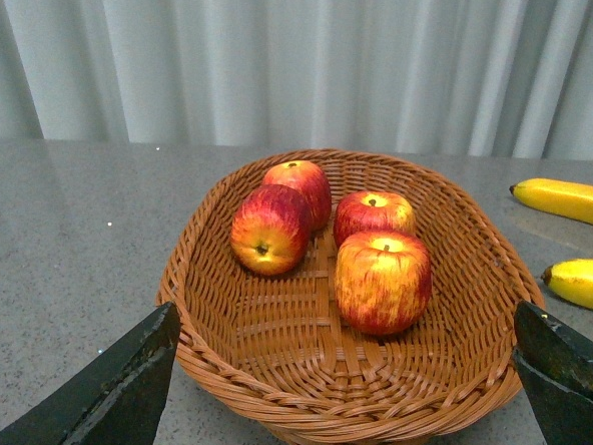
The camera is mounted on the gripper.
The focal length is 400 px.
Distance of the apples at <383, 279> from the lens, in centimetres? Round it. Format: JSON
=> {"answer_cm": 25}
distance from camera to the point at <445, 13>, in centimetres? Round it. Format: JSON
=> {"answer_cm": 57}
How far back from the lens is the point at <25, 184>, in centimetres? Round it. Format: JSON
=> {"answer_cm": 54}
